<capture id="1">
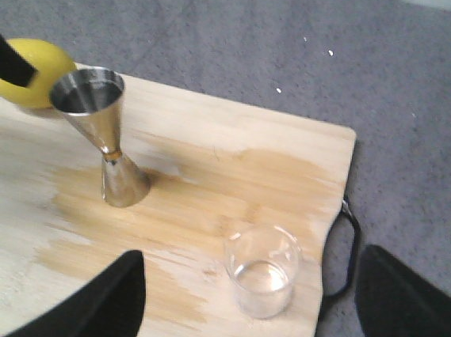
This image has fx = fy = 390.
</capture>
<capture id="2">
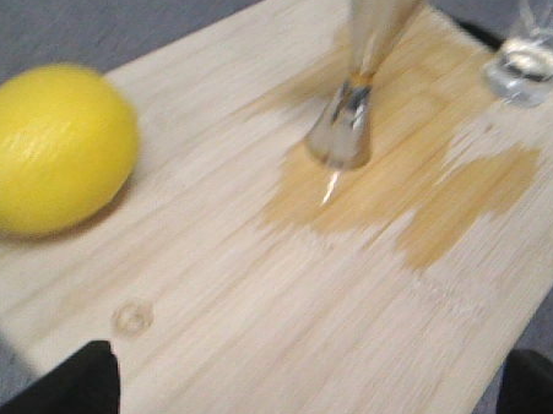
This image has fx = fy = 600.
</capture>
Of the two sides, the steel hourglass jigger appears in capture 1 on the left.
